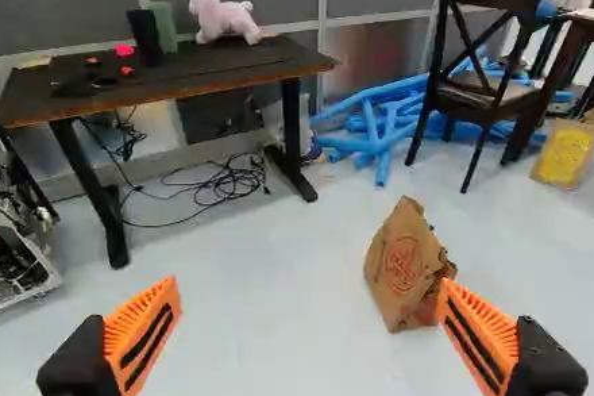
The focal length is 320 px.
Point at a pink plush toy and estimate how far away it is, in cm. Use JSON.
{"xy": [220, 16], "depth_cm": 138.2}
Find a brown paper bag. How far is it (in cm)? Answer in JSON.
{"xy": [407, 265], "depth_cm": 109.6}
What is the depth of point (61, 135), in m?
1.085
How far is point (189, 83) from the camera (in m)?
1.064
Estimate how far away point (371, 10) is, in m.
1.852
